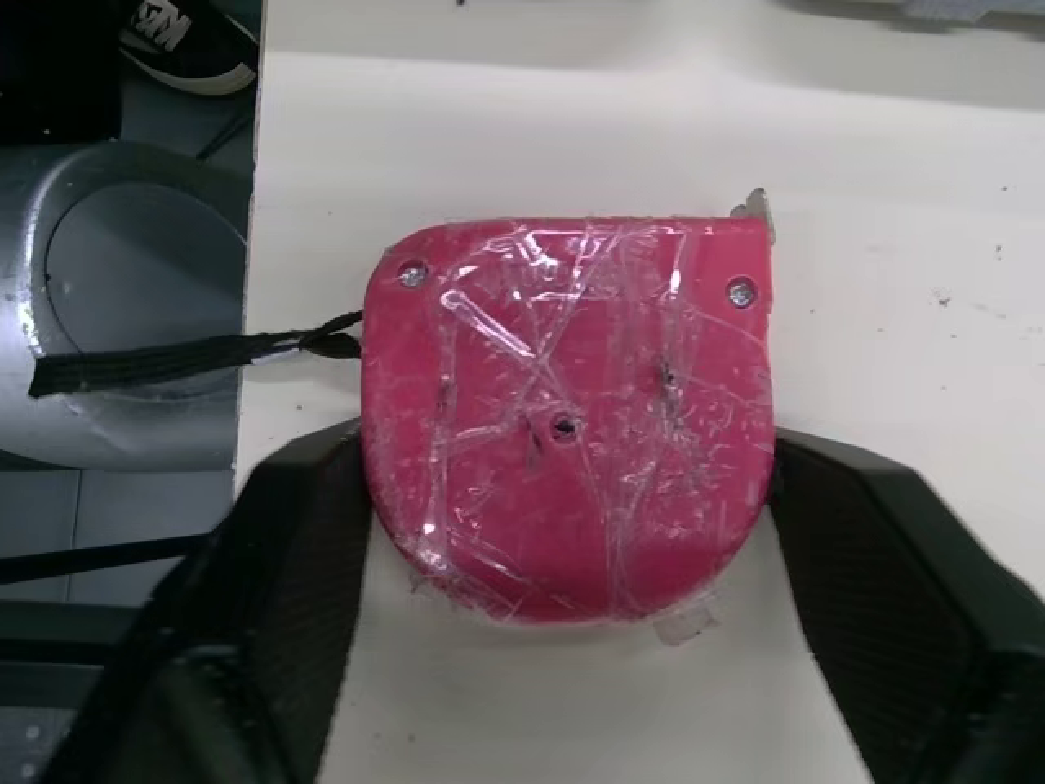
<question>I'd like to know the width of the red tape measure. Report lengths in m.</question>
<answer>0.055</answer>
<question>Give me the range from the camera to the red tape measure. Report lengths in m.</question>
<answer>0.084</answer>
